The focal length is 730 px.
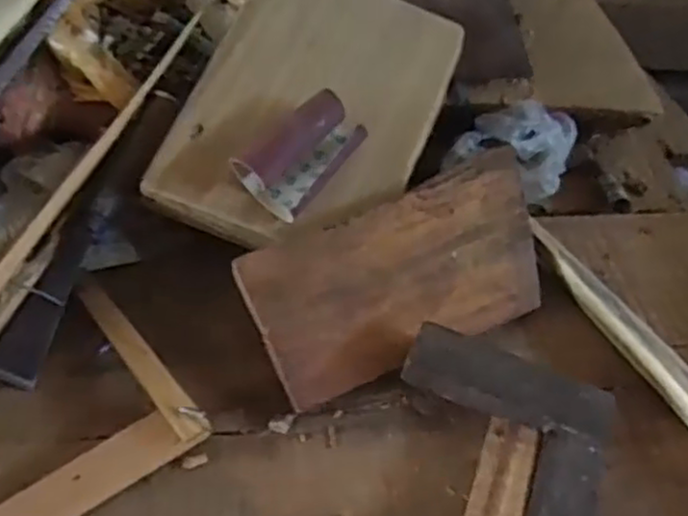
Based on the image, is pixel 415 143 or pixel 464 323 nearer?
pixel 464 323

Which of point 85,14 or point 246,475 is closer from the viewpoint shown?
point 246,475

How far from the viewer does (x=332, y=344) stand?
51.3cm

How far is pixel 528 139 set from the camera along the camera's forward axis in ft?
2.11

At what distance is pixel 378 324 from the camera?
532 mm

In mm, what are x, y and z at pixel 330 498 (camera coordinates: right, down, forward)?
(-8, 154, 469)

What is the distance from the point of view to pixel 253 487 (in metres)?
0.47

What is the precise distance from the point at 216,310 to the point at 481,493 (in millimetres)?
242

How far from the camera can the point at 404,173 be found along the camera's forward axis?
599mm

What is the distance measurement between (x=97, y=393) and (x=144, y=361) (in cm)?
4.5

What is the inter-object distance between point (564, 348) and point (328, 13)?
0.36 m

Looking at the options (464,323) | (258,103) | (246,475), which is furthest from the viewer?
(258,103)

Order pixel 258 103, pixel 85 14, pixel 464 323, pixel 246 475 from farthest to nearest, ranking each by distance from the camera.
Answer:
pixel 85 14 > pixel 258 103 > pixel 464 323 > pixel 246 475

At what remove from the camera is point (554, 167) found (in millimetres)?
664

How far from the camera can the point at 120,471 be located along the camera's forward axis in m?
0.47

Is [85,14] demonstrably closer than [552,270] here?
No

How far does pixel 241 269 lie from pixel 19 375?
168 mm

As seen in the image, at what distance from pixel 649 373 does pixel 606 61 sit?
1.269 ft

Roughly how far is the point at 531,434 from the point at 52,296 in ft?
1.17

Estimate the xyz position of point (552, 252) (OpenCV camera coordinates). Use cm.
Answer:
(17.3, -0.4, 59.5)

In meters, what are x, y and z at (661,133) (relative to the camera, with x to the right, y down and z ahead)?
(0.405, -0.159, 0.906)

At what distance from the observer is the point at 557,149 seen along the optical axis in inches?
25.77

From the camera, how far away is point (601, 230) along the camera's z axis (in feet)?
2.17
